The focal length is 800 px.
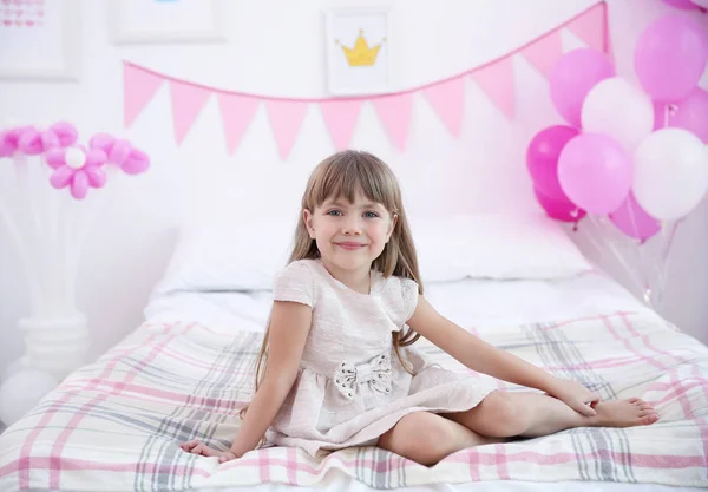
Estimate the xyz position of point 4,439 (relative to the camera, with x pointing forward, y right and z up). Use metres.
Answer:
(1.31, -0.57, -0.32)

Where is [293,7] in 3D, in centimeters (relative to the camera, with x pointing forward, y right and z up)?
(286, -22, 85)

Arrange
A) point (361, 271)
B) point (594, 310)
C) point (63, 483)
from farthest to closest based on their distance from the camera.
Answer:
point (594, 310)
point (361, 271)
point (63, 483)

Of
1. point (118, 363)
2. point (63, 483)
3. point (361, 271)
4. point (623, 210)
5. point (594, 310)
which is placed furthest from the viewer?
point (623, 210)

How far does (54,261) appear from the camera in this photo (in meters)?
2.44

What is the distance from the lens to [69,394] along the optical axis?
1.54 m

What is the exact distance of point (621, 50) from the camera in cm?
287

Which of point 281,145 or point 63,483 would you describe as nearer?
point 63,483

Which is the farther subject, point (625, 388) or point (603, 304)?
point (603, 304)

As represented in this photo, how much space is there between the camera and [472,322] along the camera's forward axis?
2184 mm

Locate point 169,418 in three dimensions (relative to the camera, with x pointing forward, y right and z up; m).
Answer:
(1.51, -0.35, -0.32)

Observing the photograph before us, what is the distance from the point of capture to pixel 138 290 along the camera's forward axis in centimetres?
298

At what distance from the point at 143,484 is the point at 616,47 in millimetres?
2347

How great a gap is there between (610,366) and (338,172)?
81 cm

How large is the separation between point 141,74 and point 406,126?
966mm

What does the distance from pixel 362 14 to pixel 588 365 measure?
5.16 ft

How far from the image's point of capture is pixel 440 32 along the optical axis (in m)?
2.87

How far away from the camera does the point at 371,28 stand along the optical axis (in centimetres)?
285

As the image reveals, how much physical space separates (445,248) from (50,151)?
121cm

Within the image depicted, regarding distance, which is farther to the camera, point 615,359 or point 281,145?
point 281,145

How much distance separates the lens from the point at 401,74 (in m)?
2.89

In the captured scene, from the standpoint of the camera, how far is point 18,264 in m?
2.90

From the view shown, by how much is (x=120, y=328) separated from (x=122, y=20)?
3.65 ft
